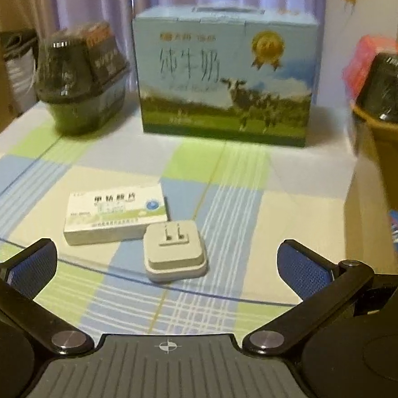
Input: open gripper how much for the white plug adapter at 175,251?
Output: about 6 centimeters
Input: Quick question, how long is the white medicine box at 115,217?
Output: about 12 centimeters
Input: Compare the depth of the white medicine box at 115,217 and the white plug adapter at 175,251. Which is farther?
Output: the white medicine box
